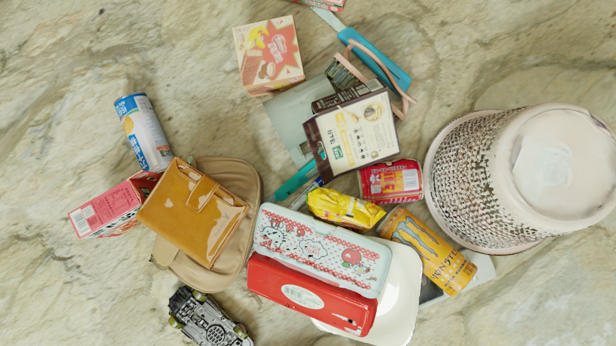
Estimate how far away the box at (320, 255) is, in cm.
62.8
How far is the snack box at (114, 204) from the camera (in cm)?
66.8
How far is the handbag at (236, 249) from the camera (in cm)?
66.7
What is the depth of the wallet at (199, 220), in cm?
61.0
